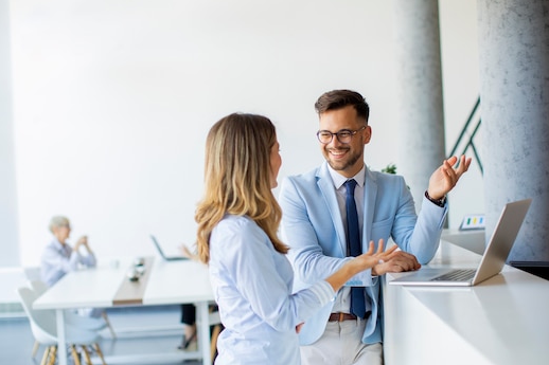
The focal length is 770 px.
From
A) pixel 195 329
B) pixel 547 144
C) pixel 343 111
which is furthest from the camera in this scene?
pixel 195 329

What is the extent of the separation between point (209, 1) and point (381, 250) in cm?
795

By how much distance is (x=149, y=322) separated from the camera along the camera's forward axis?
8.97 metres

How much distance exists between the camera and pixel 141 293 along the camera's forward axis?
18.9ft

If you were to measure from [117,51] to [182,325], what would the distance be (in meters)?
3.67

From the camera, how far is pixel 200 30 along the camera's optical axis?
9785mm

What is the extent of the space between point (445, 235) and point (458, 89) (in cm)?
512

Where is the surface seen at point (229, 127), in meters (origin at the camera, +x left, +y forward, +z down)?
(0.13, 2.15, -0.15)

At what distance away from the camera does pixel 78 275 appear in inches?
284

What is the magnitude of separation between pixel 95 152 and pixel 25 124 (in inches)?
37.9

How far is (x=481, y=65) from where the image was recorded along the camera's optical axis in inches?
141

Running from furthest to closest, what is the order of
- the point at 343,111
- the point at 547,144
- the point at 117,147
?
the point at 117,147 > the point at 547,144 > the point at 343,111

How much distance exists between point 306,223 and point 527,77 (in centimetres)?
136

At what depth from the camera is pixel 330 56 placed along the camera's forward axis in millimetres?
9770

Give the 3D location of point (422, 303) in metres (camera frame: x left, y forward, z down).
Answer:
(-0.40, 2.07, 0.33)

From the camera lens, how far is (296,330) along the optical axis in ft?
7.68

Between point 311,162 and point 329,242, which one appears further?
point 311,162

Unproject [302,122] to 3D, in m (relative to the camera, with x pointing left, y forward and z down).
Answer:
(-0.35, 9.74, -0.76)

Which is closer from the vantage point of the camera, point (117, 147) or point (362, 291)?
point (362, 291)

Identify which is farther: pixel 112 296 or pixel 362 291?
pixel 112 296

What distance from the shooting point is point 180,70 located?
32.1 feet

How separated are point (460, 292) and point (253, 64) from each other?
781 cm

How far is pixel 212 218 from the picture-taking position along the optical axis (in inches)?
84.3
